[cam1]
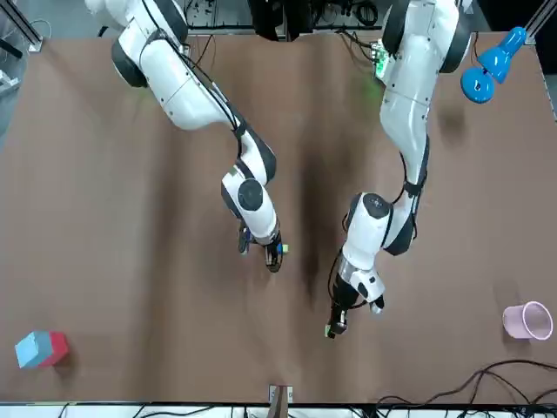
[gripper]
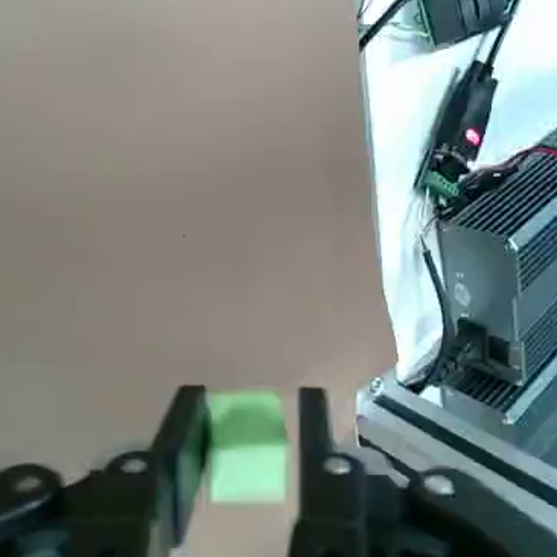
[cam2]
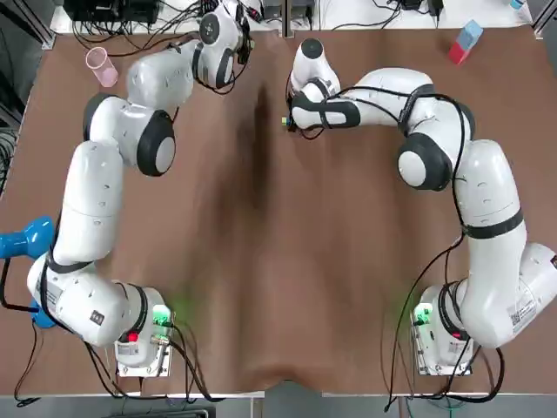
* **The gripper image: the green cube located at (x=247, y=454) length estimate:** 0.027 metres
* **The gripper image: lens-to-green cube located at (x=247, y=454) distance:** 0.136 metres
